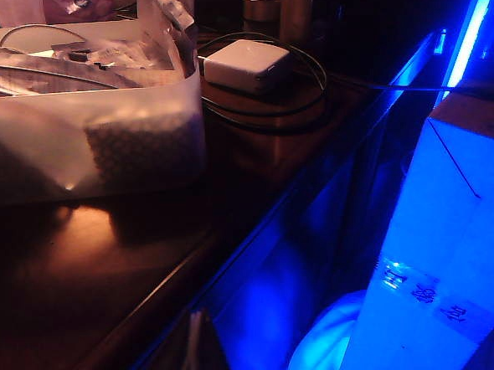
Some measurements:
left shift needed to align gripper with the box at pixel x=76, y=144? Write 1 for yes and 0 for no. 1
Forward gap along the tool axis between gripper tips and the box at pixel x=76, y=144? approx. 163mm
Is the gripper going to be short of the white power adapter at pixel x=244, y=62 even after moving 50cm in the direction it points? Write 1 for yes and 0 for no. 0
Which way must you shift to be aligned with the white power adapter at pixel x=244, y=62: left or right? right
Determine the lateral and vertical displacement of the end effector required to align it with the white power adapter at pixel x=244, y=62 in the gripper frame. 17mm right, 37mm down
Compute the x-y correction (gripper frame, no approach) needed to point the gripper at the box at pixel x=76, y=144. 98mm left, 39mm down
